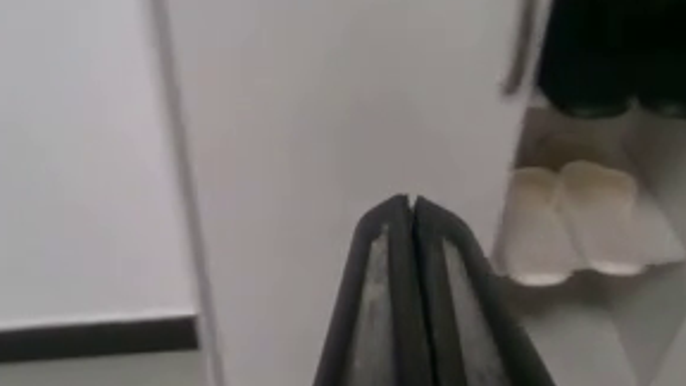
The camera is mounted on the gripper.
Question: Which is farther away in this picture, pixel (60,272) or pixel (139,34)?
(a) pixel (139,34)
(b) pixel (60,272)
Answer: b

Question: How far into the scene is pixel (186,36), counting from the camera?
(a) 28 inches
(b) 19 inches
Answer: b

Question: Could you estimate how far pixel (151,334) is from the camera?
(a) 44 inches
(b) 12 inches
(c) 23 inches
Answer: a

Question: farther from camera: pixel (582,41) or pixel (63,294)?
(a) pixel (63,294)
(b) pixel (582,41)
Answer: a

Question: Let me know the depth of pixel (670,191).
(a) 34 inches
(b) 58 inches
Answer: a

